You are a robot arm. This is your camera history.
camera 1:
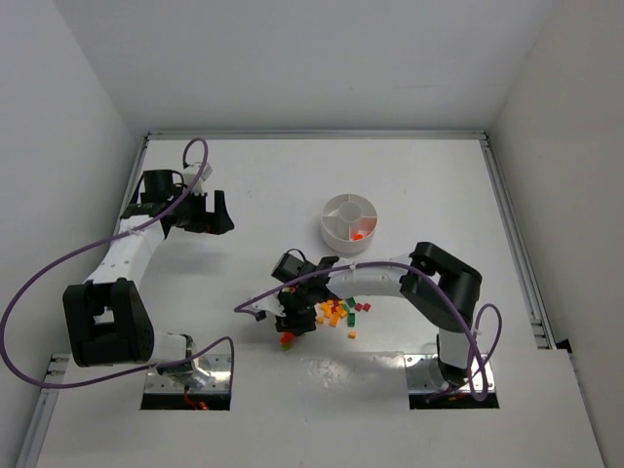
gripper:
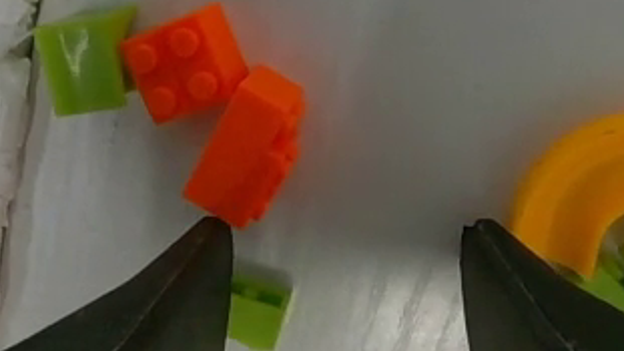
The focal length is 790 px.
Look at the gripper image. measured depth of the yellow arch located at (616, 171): 139 mm.
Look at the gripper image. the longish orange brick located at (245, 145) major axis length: 27 mm.
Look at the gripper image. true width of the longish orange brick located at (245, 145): 16 mm.
